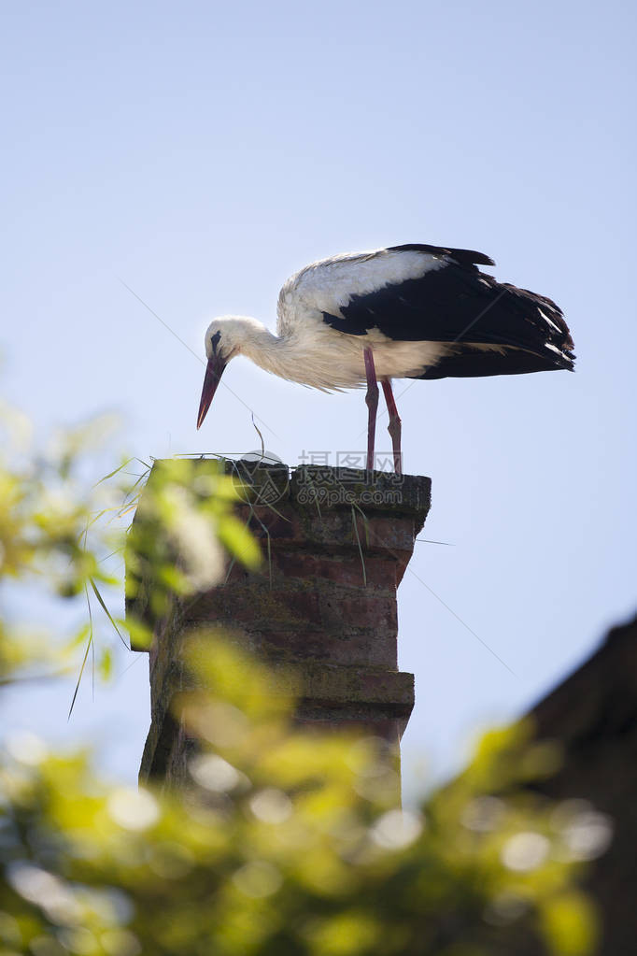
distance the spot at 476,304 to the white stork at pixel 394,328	0.20 metres.
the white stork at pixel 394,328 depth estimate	4.30 metres.
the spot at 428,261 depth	4.43 metres.
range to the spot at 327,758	1.97 metres.
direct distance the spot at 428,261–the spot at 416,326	0.21 metres.
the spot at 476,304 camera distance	4.33 metres.
